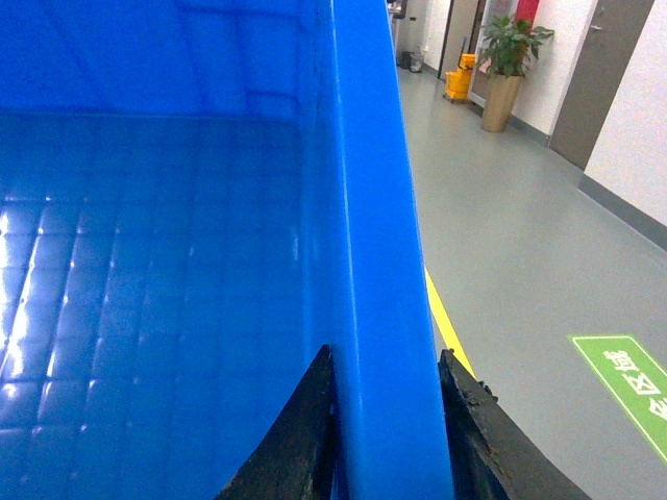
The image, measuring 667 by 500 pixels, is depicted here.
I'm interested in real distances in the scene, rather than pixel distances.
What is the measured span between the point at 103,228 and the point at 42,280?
0.04m

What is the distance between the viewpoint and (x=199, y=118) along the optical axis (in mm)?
273

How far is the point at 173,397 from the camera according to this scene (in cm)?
20.6

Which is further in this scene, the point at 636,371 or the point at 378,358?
the point at 636,371

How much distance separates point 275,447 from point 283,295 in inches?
6.67

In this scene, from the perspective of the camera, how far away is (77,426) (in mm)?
199

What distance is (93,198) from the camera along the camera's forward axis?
247mm

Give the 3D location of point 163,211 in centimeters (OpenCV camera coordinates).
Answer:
(-10.4, -2.8, 24.7)

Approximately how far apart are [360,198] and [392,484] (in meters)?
0.05

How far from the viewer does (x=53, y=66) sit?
24.5 cm

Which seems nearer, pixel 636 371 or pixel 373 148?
pixel 373 148

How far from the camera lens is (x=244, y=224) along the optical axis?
0.25m

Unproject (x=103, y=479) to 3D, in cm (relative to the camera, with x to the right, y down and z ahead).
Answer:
(-10.6, 9.9, 18.9)

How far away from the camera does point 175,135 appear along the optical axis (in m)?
0.27

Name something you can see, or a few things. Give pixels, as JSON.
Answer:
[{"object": "yellow bucket", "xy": [459, 80]}]

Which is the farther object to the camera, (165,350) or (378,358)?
(165,350)

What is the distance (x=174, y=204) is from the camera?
0.25 metres

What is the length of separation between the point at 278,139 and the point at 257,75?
42mm
